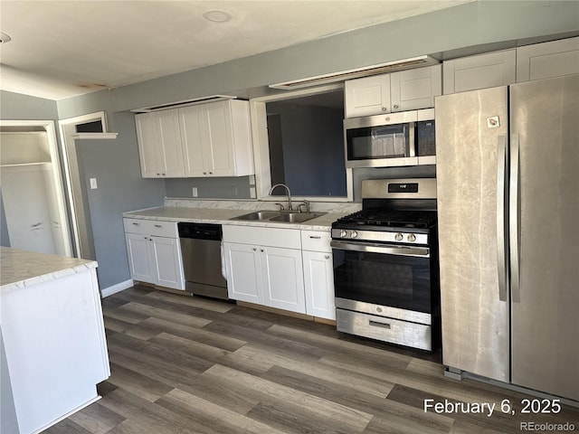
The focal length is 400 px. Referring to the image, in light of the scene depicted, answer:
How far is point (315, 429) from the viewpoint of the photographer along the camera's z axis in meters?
2.13

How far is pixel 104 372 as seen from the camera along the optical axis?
258 cm

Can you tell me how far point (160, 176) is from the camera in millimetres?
4766

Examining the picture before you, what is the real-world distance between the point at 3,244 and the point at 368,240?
147 inches

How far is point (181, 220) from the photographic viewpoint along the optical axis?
4.14 m

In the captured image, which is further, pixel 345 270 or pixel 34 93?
pixel 34 93

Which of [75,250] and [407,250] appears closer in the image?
[407,250]

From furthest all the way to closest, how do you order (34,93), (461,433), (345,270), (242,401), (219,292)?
(34,93), (219,292), (345,270), (242,401), (461,433)

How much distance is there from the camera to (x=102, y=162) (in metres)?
4.54

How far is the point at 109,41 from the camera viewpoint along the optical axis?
10.9 ft

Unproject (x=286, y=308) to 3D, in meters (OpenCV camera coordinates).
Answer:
(-0.03, 0.82, 3.56)

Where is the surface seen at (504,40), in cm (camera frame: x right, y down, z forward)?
(130, -107, 242)

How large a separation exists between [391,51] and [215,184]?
2.59 meters

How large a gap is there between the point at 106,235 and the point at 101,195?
452 millimetres

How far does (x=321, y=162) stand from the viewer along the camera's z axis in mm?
5703

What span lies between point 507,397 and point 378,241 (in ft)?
3.90

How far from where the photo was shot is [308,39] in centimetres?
313

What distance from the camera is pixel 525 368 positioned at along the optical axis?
88.0 inches

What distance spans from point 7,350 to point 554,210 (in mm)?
2895

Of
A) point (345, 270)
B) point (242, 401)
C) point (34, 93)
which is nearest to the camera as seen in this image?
point (242, 401)

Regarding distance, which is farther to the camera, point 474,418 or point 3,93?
point 3,93

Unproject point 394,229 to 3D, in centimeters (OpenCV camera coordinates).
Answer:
(73, 8, 276)

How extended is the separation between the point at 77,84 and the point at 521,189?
4593 millimetres
